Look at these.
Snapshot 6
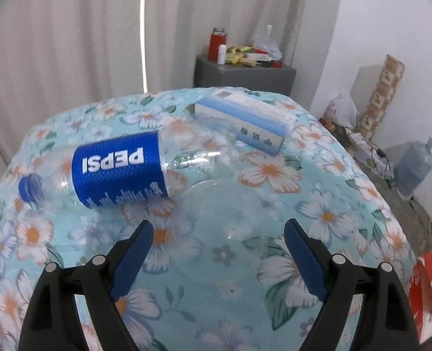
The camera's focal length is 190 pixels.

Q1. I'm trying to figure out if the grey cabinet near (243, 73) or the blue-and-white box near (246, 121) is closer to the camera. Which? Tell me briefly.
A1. The blue-and-white box, by the look of it.

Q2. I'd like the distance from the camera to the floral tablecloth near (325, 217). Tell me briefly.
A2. Somewhere near 0.176 meters.

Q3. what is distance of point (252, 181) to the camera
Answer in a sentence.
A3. The depth is 0.206 meters.

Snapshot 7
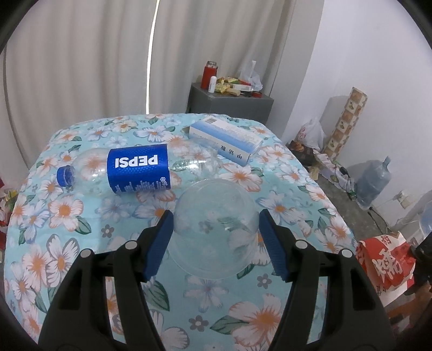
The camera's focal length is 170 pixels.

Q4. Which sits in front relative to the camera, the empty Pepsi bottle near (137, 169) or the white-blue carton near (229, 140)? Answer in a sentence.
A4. The empty Pepsi bottle is closer to the camera.

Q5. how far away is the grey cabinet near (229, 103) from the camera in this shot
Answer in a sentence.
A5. I'd say 0.934 meters.

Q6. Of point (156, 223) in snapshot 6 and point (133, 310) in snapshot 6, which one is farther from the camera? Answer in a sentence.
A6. Point (156, 223) in snapshot 6 is deeper.

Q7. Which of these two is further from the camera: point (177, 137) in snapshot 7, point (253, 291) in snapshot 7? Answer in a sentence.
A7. That would be point (177, 137) in snapshot 7.

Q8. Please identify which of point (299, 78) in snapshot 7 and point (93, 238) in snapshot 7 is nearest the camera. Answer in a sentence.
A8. Pretty sure it's point (93, 238) in snapshot 7.

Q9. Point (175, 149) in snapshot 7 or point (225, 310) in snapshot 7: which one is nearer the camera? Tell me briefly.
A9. Should be point (225, 310) in snapshot 7.

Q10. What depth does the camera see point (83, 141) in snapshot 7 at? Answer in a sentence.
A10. The camera is 0.272 meters from point (83, 141) in snapshot 7.

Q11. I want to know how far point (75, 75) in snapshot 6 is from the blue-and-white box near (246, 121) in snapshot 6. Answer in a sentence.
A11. I get 0.987 meters.

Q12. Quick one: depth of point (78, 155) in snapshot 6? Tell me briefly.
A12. 0.125 meters or so.

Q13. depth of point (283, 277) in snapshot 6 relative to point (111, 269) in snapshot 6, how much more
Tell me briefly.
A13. 0.070 meters behind.

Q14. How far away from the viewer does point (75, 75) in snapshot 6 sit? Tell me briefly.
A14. Depth: 0.665 meters.

